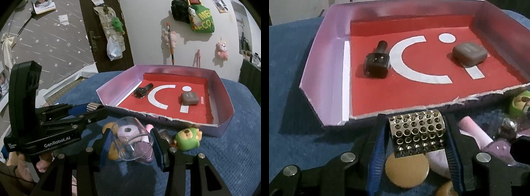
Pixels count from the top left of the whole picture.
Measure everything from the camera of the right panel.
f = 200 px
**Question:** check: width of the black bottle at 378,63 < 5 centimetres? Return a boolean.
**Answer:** true

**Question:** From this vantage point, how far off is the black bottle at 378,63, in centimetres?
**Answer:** around 26.4 centimetres

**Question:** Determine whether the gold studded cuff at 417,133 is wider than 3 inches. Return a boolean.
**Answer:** false

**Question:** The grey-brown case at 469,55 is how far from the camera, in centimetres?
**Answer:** around 29.9 centimetres

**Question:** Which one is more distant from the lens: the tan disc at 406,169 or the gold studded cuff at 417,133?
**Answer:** the tan disc

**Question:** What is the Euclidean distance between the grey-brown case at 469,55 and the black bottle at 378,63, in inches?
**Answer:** around 5.5 inches

